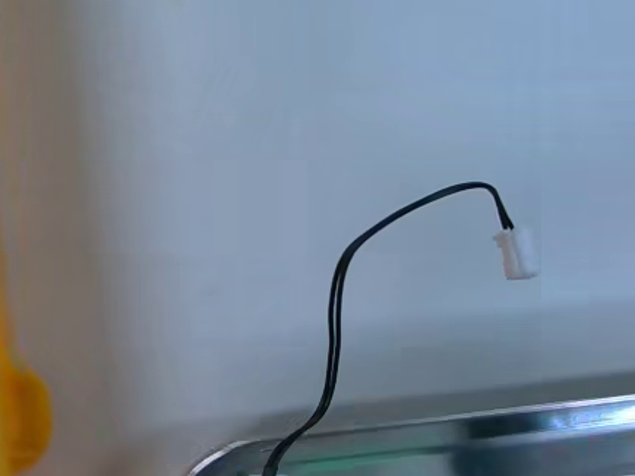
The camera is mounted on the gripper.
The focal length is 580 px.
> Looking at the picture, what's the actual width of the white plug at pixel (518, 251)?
0.015 m
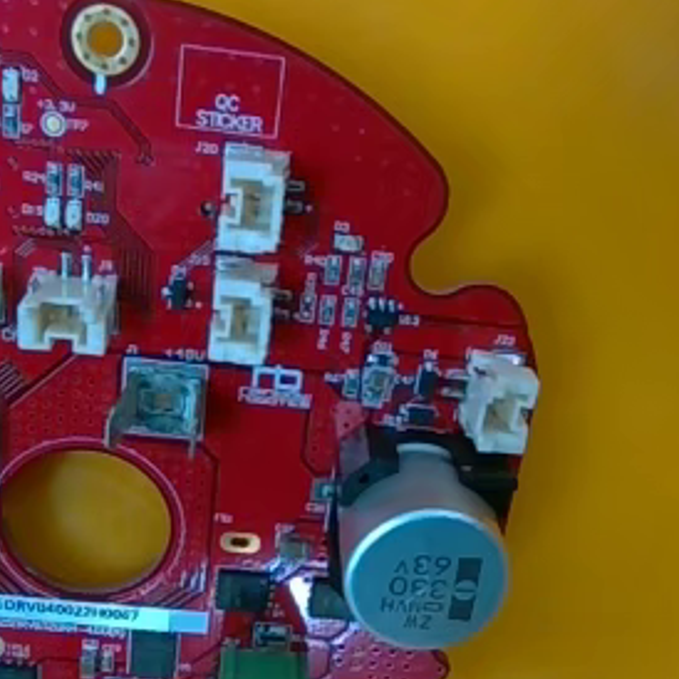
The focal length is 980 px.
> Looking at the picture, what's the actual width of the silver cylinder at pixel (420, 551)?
0.017 m
